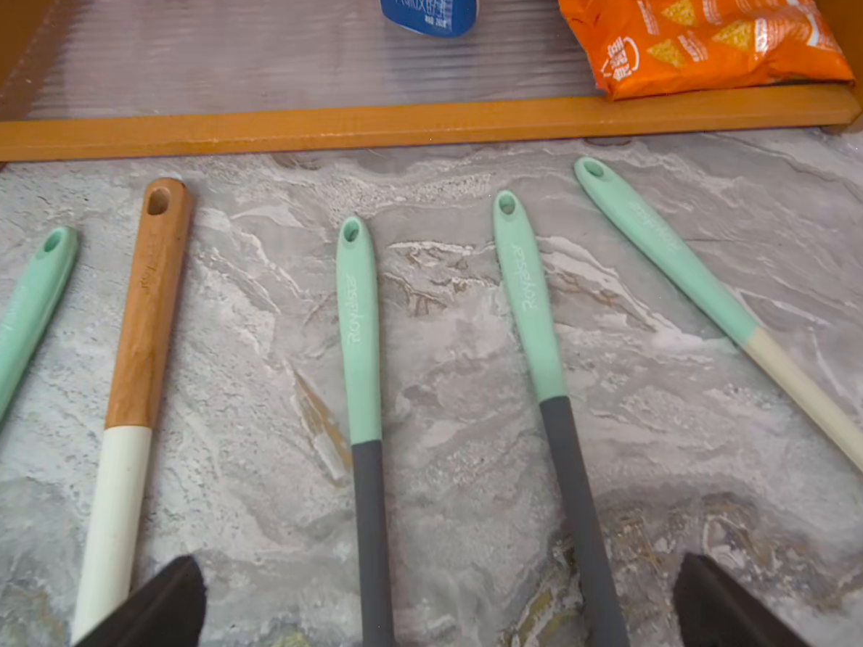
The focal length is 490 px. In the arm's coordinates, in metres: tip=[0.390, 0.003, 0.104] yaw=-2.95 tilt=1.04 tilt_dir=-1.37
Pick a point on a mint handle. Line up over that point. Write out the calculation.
Mint handle: at (518, 251)
Where the gripper would land: (443, 614)
Gap right in the picture ≈ 0.037 m
Gap up in the picture ≈ 0.137 m
Picture right, in the arm's axes = (cos(yaw), sin(yaw)) = (cos(-2.95), sin(-2.95)) = (-0.982, -0.190)
Picture up, in the arm's axes = (-sin(yaw), cos(yaw)) = (0.190, -0.982)
Move = gap right × picture right + gap up × picture up = 0.037 × (-0.982, -0.190) + 0.137 × (0.190, -0.982) = (-0.010, -0.142) m
Target = tip + move = (0.390, 0.003) + (-0.010, -0.142) = (0.380, -0.139) m
Length of the move = √((-0.010)² + (-0.142)²) = 0.142 m
Lined up to begin with (within 0.02 m)? 0.142 ≥ 0.02, so no
